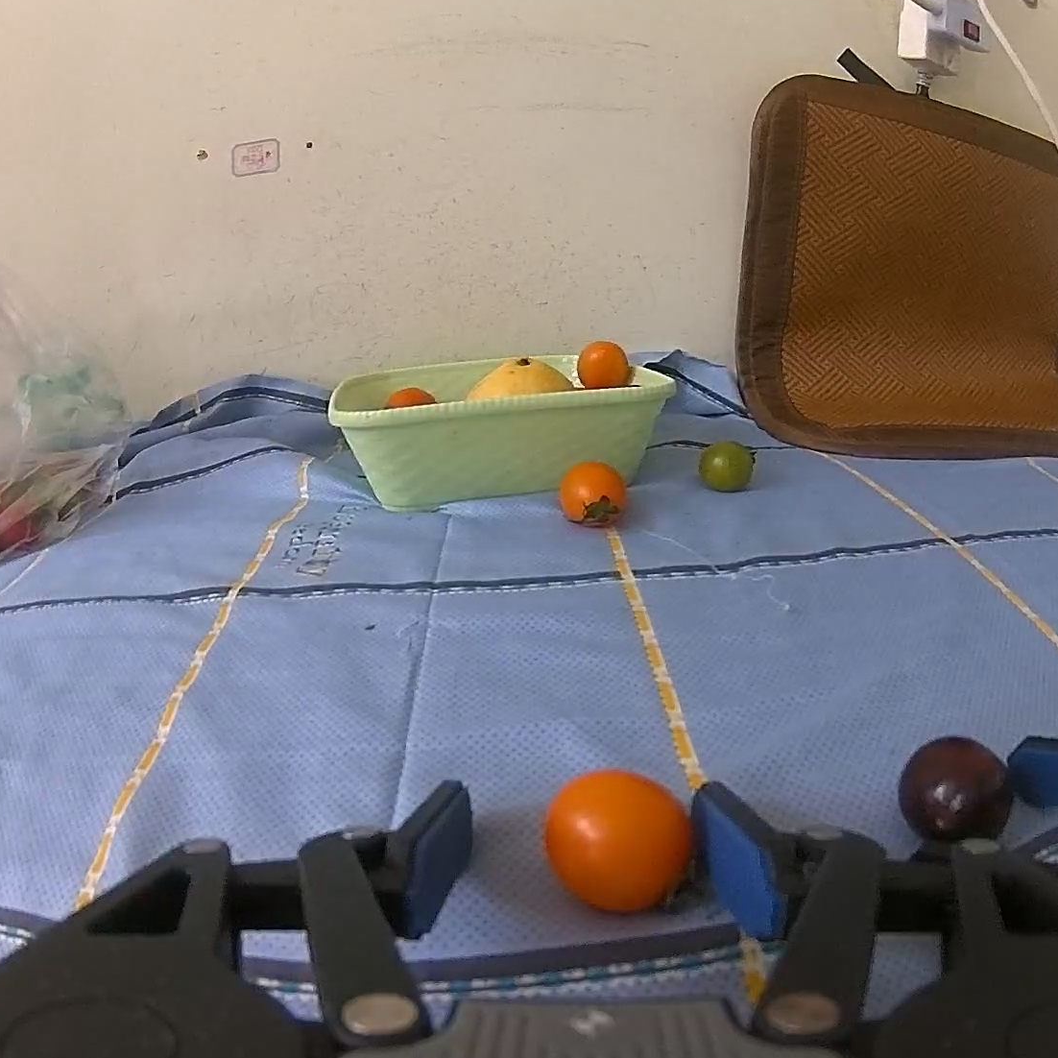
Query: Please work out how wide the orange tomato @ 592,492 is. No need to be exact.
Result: I'd say 3 cm.
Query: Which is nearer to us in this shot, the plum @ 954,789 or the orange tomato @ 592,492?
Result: The closer one is the plum.
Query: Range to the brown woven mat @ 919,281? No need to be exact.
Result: It's roughly 48 cm from the lens.
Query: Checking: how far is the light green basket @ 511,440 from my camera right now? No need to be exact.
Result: That's 32 cm.
